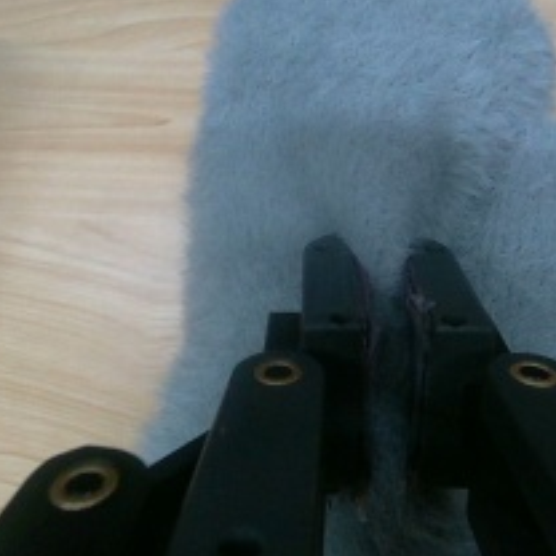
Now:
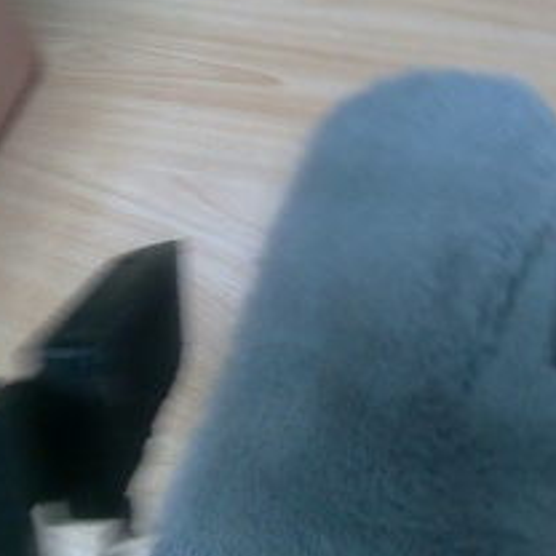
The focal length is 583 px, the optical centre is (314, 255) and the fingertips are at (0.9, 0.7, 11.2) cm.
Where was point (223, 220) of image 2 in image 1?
[131, 255]
